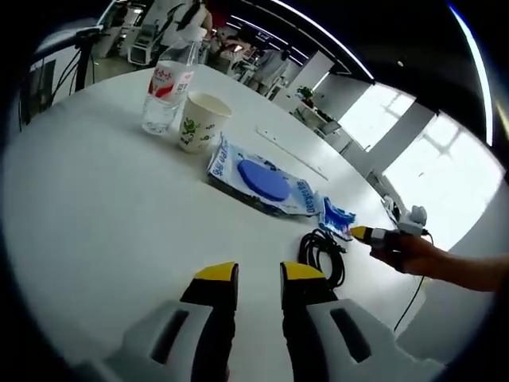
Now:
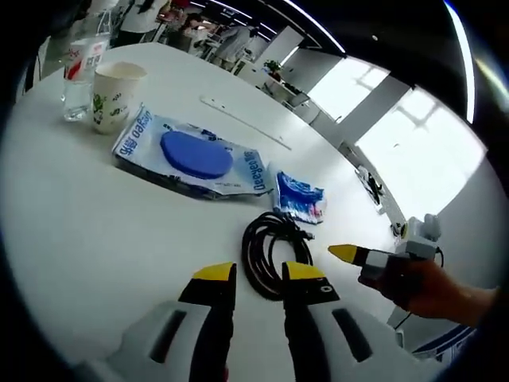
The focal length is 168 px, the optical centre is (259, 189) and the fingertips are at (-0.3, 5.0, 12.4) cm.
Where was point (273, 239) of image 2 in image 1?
[318, 250]
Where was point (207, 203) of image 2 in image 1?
[275, 219]
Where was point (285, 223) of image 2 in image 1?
[327, 238]
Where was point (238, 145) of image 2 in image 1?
[291, 175]
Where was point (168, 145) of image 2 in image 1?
[245, 171]
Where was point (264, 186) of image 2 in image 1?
[314, 210]
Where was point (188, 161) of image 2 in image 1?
[261, 186]
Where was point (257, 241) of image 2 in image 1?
[307, 252]
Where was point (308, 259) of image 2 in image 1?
[342, 271]
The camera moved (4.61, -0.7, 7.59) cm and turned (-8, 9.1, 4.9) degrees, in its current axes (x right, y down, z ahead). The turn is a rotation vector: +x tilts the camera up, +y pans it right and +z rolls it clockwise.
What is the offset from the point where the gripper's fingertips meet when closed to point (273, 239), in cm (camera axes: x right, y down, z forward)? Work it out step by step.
Match in image 1: (318, 250)
Lens distortion: too large to triangulate
Depth ≈ 20.4 cm
Right of the camera = (x - centre x) · depth / focal length = (273 - 259) · 20.4 / 168 = 1.7 cm
Down from the camera = (y - centre y) · depth / focal length = (239 - 189) · 20.4 / 168 = 6.1 cm
From the fingertips = (right, down, depth) - fingertips = (1.7, 6.1, 20.4) - (-0.3, 5.0, 12.4) = (2.0, 1.1, 8.0) cm
Between the fingers? no
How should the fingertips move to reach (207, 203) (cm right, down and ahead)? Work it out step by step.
Match in image 1: (275, 219)
Lens distortion: small
Corrected for the turn = (275, 219) rotated by (8, -9.1, -4.9) degrees = (250, 195)
Shift in x = 250 - 207 = 43 px
Pixels from centre = 250 - 259 = -9 px
Depth = (focal length · move right - pixels from centre · move ahead) / shift = (168 · 4.61 - (-9) · 7.59) / 43 = (774.48 - (-68.31)) / 43 = 842.79 / 43 = 19.6 cm
Right of the camera ≈ -6.3 cm
Down from the camera ≈ 1.7 cm
From the fingertips = (right, down, depth) - fingertips = (-6.3, 1.7, 19.6) - (-0.3, 5.0, 12.4) = (-6.0, -3.3, 7.2) cm
Between the fingers? no
